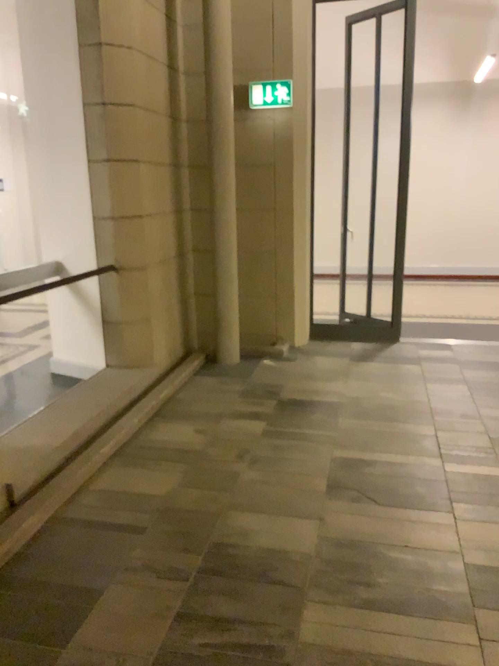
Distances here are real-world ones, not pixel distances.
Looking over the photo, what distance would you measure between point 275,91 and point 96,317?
96.8 inches

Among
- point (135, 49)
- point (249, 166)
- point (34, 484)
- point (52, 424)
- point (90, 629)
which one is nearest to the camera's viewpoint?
point (90, 629)

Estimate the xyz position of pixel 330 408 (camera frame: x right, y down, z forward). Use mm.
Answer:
(561, 568, 3838)

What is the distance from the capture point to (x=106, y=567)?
2262 mm

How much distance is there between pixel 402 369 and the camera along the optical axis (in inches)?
181

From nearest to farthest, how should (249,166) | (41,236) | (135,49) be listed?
(135,49)
(41,236)
(249,166)

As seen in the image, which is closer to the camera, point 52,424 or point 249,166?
point 52,424

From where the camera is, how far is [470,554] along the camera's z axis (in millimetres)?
2305

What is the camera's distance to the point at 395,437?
3387 mm

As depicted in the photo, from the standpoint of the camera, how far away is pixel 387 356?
493 cm

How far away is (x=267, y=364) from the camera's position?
480 cm

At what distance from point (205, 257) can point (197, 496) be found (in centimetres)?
246

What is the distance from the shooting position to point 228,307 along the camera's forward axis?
4730 millimetres

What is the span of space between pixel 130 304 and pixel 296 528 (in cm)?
243

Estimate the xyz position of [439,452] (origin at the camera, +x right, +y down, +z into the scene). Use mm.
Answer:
(1083, 720, 3170)

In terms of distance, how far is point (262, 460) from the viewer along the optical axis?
10.3 feet

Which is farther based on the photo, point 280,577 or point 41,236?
point 41,236

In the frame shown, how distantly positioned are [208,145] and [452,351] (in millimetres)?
2770

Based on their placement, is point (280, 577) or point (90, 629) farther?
point (280, 577)

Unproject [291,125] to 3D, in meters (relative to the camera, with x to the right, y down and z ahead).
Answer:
(0.37, -1.76, 4.89)

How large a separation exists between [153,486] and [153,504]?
0.18 meters

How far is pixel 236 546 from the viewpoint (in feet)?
7.81

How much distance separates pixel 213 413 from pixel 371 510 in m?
1.46
